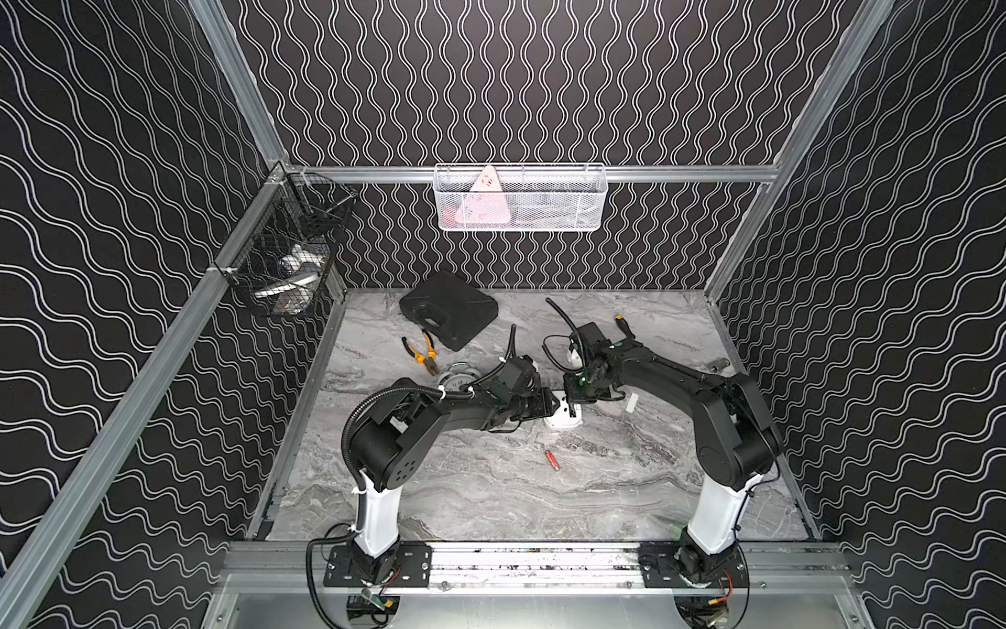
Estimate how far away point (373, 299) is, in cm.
121.3
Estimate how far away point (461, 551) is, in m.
0.789
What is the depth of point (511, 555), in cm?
77.9
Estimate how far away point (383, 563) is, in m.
0.654
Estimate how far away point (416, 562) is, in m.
0.761
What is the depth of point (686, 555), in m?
0.674
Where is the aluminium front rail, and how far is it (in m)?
(459, 569), 0.769 m
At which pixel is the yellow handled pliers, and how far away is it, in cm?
(429, 361), 105.5 cm
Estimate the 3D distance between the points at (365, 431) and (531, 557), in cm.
46.7
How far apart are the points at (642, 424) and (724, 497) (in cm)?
40.6
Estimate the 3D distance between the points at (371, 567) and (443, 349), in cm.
56.4
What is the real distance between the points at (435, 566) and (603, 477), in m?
0.395
